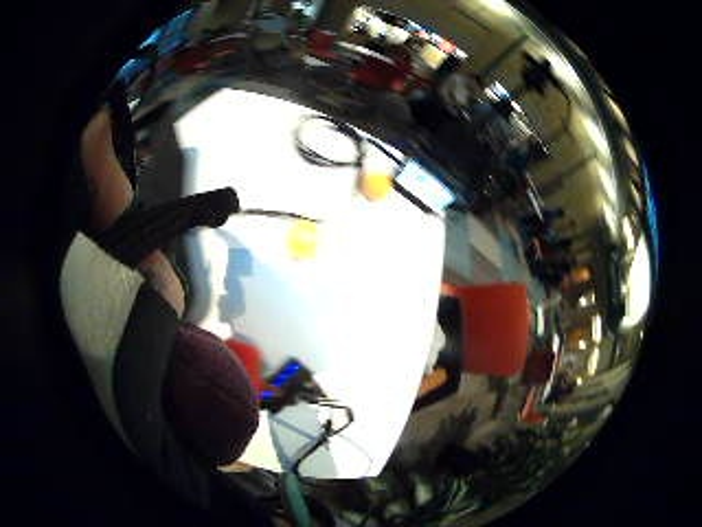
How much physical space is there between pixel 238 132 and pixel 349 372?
518 millimetres

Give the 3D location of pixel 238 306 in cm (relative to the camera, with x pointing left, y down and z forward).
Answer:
(16.6, 7.4, 19.6)

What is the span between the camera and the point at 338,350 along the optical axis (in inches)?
8.81

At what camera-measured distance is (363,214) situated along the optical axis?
30.6 centimetres

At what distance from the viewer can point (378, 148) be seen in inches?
15.00

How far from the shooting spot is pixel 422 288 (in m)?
0.30

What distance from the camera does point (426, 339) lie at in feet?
0.90

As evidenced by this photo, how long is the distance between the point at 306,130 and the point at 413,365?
54.0 centimetres

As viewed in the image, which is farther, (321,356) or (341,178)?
(341,178)

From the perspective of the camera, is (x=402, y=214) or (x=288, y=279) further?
(x=402, y=214)

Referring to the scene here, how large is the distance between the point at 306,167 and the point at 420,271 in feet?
0.99

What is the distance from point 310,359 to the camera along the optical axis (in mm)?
207

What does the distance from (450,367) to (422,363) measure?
1.378 ft

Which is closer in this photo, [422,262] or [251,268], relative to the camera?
[251,268]

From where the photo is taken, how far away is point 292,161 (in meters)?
0.29

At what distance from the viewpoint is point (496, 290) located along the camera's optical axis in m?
0.51

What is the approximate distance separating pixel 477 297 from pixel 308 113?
0.87 metres

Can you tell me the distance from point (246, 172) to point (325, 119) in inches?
9.16

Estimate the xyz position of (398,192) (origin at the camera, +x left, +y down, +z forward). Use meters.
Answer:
(-0.095, -0.140, 0.357)

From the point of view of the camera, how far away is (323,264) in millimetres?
254

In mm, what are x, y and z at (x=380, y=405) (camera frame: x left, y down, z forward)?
(-41, 255, 214)
